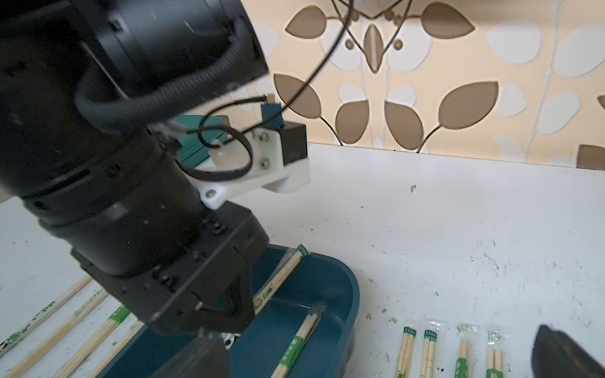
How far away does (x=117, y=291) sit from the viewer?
191mm

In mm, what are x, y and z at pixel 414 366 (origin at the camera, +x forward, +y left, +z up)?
(290, -102, -148)

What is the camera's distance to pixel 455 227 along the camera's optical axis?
416mm

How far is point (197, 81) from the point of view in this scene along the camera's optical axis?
0.136 meters

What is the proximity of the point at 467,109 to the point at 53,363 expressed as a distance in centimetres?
61.0

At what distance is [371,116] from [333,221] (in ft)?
0.788

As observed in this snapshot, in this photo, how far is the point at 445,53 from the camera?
1.638ft

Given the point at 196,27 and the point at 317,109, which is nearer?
the point at 196,27

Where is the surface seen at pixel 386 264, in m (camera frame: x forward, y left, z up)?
(0.392, -0.104, -0.085)

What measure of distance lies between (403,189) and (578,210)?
0.246m

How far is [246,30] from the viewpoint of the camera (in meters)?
0.136

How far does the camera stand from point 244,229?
0.198 metres

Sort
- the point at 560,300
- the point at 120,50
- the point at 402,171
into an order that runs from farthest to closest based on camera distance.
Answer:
the point at 402,171 → the point at 560,300 → the point at 120,50

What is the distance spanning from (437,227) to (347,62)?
1.074 ft

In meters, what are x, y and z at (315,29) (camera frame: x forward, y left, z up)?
(0.586, -0.028, 0.268)

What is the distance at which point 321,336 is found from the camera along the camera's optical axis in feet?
1.098

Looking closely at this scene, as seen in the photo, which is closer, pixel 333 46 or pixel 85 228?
pixel 85 228

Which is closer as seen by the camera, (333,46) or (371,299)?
(371,299)

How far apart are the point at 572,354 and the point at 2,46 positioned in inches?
7.54

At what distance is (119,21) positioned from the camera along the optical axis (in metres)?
0.130

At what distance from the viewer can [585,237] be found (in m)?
0.352

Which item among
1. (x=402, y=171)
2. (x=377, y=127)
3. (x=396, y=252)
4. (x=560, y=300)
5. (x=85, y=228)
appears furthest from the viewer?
(x=377, y=127)

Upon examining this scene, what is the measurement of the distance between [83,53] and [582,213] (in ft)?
1.721
